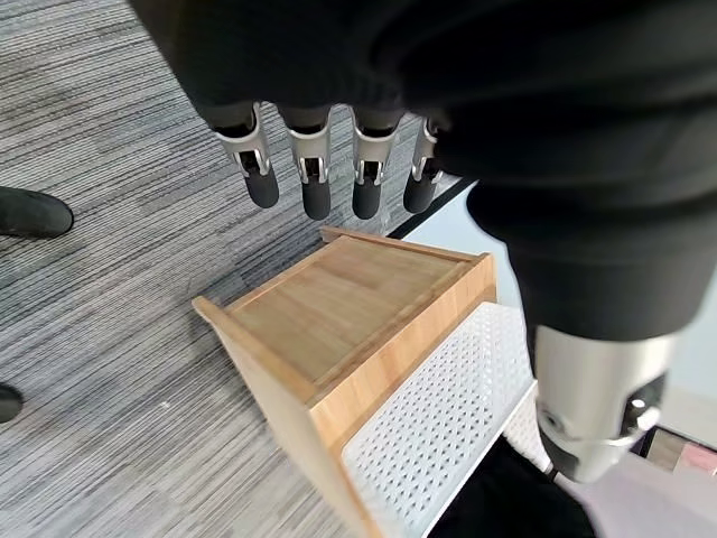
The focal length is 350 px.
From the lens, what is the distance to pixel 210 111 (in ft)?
0.294

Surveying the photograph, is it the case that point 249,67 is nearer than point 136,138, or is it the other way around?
point 249,67

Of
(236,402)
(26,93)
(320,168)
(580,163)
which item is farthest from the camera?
(236,402)

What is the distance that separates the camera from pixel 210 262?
71.6cm

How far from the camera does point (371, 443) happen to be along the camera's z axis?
38.6cm

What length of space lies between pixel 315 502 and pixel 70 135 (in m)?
0.986

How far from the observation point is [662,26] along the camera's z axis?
0.039 m

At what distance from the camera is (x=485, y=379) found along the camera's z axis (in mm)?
403

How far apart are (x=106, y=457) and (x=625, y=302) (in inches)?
33.31

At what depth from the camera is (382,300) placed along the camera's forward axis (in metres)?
0.513

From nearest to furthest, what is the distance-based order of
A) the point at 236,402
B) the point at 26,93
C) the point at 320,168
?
1. the point at 320,168
2. the point at 26,93
3. the point at 236,402

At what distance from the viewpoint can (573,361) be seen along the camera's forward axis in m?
0.079

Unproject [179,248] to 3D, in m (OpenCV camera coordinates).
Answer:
(-0.359, -0.079, 0.679)

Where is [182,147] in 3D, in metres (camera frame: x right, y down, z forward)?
(-0.343, -0.264, 0.657)

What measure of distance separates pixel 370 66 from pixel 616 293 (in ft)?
0.191

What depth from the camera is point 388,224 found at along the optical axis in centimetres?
107.2

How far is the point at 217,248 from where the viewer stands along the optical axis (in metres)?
0.721

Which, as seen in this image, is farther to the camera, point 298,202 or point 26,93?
point 298,202

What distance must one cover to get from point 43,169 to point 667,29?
2.479ft

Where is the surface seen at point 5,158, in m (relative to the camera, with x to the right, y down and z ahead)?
(-0.538, -0.195, 0.517)

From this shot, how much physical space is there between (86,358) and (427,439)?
60.5 centimetres

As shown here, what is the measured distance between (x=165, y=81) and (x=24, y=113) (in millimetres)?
216

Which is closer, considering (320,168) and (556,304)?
(556,304)
